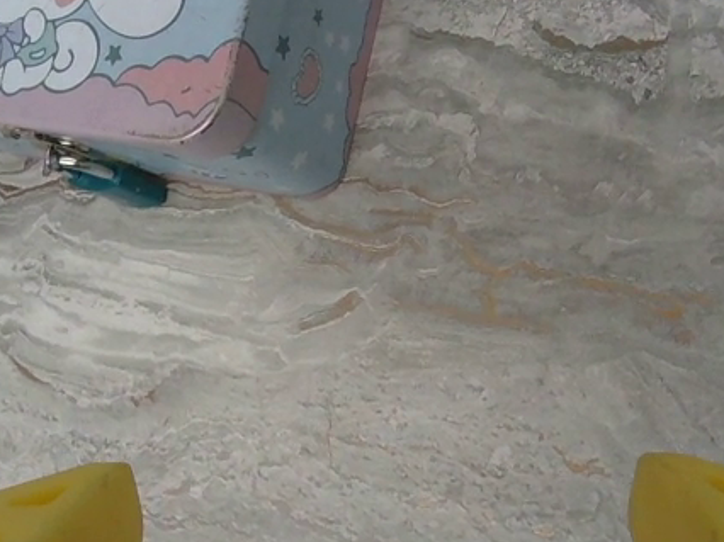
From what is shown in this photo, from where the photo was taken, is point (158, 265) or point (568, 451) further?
point (158, 265)

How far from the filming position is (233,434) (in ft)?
0.757

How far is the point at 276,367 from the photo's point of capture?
0.747 ft

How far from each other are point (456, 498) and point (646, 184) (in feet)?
0.351

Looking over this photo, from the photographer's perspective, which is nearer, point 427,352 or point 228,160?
point 228,160

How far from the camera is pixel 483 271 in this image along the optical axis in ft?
0.666

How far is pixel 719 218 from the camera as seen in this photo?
17.8cm

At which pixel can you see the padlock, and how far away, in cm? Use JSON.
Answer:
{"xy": [114, 180], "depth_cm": 23.3}

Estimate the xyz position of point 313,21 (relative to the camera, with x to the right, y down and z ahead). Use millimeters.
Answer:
(-14, -72, 188)

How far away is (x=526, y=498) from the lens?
7.48 inches

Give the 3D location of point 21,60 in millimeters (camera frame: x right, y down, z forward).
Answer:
(-98, -60, 188)

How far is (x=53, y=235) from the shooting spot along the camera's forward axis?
27.7 cm

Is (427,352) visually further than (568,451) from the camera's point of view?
Yes

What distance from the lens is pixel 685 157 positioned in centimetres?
18.3

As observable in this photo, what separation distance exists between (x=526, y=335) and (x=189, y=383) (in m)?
0.121

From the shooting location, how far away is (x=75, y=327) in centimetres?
26.6

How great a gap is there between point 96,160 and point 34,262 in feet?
0.259
